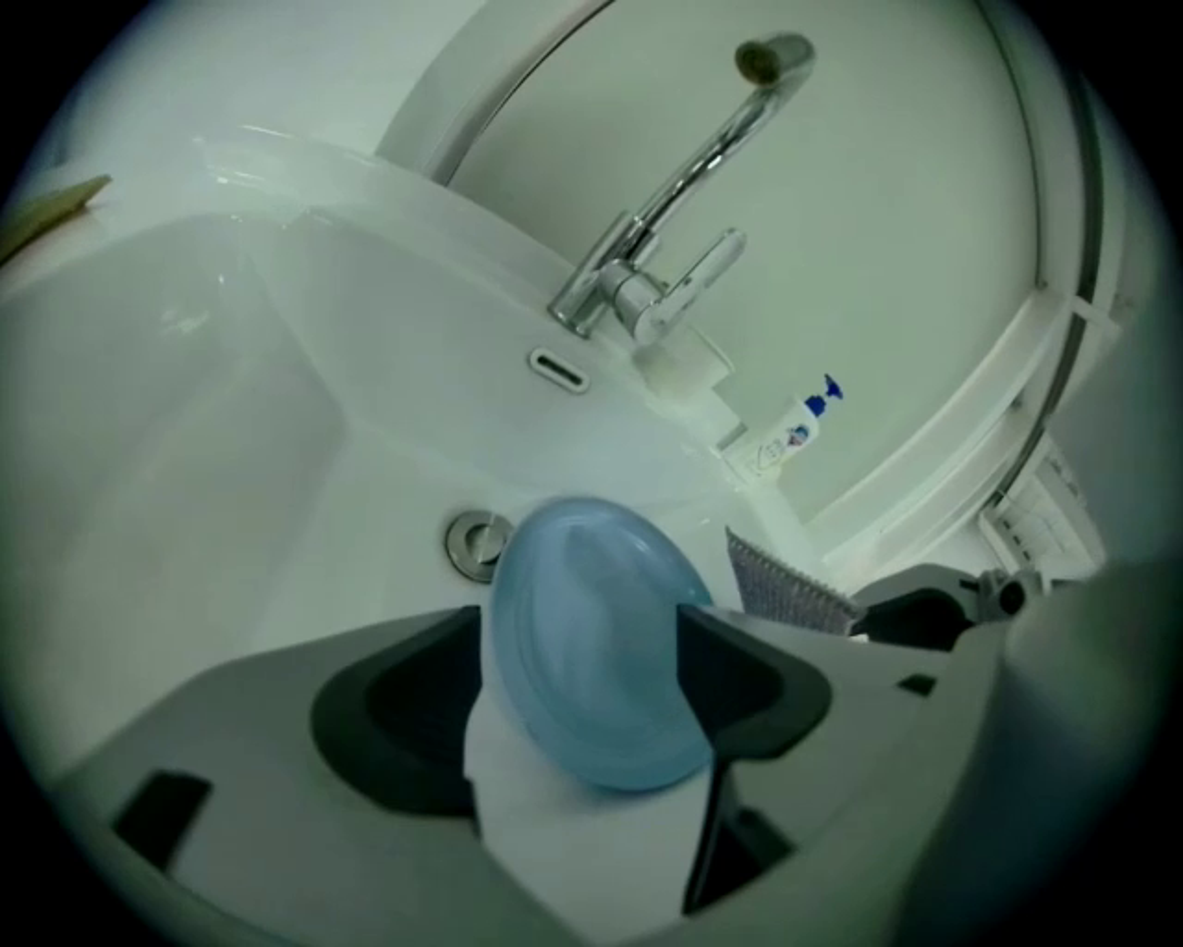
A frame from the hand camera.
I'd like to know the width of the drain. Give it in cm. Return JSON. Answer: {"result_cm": 4.5}
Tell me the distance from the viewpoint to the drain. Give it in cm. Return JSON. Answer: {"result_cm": 21.4}
